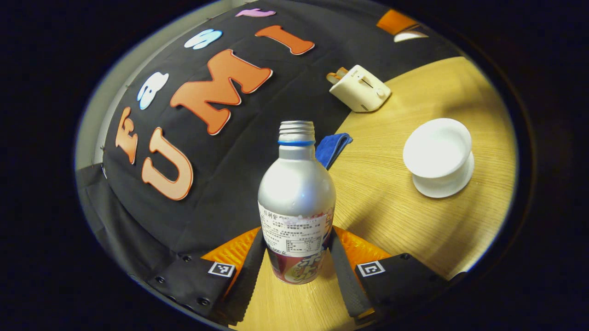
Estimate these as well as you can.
Compute the depth of point column 406, row 202 in camera coordinates. I need it in mm. Leave out the unit.
128
Now determine: point column 324, row 102 or point column 339, row 87, which is farther from the camera?
point column 324, row 102
Estimate the true distance between point column 339, row 62 and point column 295, row 109. I need it in mm. Leave out the unit.
331
How far does point column 339, row 62 lie from the point of view of this shot in mm? Leave out the unit.
432
Depth ordering question: point column 295, row 109 in front of point column 373, row 134 relative to the camera?
nope
Roughly how far is point column 373, row 134 from point column 215, row 132 in the actual scene in mm? Leave out the unit.
436
Give me the depth of point column 215, row 132. I need it in mm. Leave out the unit.
396
